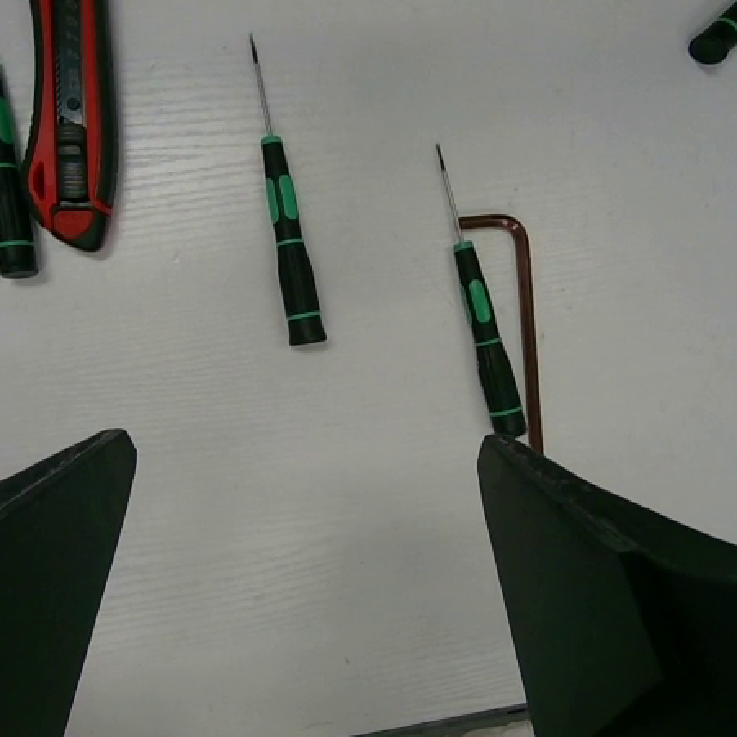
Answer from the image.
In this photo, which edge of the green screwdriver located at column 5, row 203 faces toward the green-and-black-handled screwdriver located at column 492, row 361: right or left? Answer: right
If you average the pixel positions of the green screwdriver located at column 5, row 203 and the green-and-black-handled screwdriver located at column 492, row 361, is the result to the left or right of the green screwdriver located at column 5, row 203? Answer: right
